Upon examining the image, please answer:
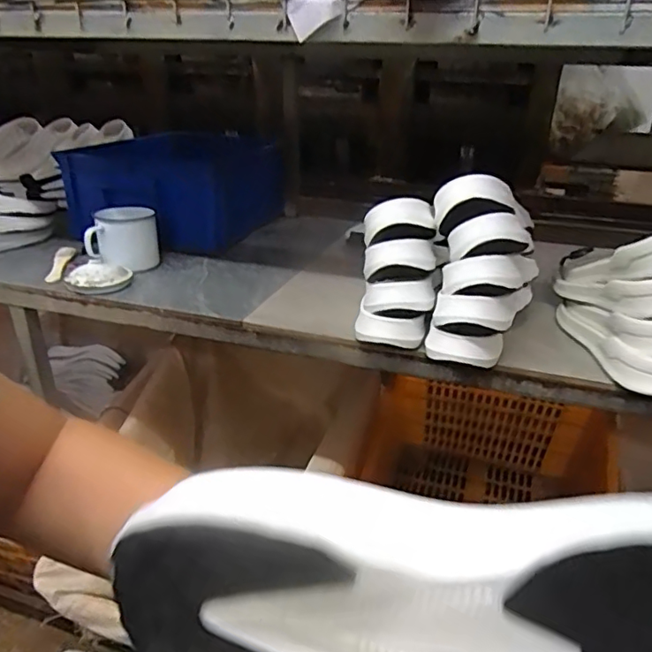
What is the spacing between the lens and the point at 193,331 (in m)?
0.80

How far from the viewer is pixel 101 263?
873 millimetres

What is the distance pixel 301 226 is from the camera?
1.26 m

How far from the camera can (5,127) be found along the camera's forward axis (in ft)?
4.88

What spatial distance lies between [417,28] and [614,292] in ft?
1.29

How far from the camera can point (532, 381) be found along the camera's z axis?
2.202 feet

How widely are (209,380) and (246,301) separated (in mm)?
458

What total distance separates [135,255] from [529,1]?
70.3 cm

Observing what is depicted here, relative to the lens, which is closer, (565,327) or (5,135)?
(565,327)

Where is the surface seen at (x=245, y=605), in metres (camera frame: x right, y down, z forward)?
(-0.032, 0.110, 0.216)

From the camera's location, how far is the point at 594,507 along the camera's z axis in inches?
8.09

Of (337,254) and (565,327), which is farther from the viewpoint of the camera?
(337,254)

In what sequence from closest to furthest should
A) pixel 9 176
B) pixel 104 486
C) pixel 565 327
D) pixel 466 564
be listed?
1. pixel 466 564
2. pixel 104 486
3. pixel 565 327
4. pixel 9 176

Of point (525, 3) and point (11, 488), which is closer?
point (11, 488)

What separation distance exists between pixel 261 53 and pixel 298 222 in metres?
1.55

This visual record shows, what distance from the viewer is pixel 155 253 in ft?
3.20

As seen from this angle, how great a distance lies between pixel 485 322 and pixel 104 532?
45.3 centimetres

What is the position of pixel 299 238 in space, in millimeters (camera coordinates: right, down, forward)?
(-56, -186, 1172)

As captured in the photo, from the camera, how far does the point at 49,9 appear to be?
0.67 metres

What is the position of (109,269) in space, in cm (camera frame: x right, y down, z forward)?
(-34.6, -8.9, 87.3)

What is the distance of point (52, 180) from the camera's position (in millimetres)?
1279

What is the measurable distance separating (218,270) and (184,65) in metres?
2.04

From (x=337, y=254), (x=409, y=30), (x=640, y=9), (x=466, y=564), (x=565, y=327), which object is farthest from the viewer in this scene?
(x=337, y=254)
